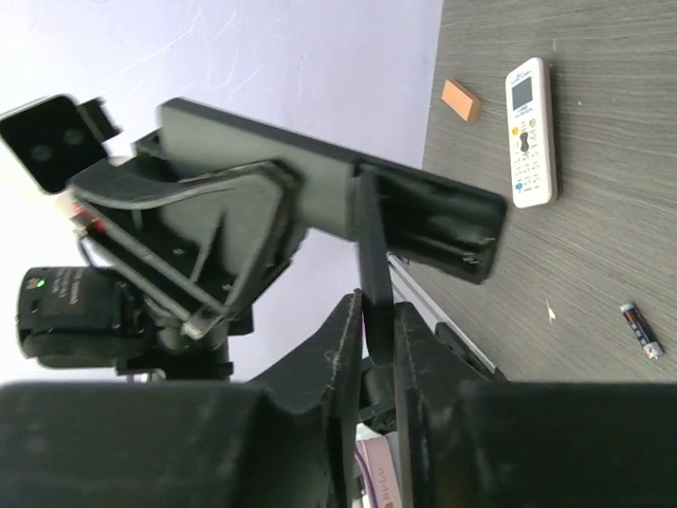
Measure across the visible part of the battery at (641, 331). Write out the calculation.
Actual size ≈ 4.2 cm
Endpoints: (625, 305), (658, 357)
Size in the image = √((658 − 625)² + (357 − 305)²) = 62 px
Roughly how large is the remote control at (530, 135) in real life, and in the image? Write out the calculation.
Actual size ≈ 13.1 cm
Endpoints: (526, 62), (535, 204)
Size in the image = √((535 − 526)² + (204 − 62)²) = 142 px
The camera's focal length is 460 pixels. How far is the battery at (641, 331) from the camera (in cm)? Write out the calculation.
Distance = focal length × actual size ÷ size in the image = 460 × 4.2 ÷ 62 = 31.2 cm
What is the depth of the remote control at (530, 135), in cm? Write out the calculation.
Distance = focal length × actual size ÷ size in the image = 460 × 13.1 ÷ 142 = 42.4 cm
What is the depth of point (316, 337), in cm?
10.5
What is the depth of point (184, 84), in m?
0.593
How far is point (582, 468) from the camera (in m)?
0.030
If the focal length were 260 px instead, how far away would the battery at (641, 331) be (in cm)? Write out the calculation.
Distance = focal length × actual size ÷ size in the image = 260 × 4.2 ÷ 62 = 17.6 cm
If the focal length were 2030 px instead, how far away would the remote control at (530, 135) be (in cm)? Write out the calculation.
Distance = focal length × actual size ÷ size in the image = 2030 × 13.1 ÷ 142 = 187.3 cm
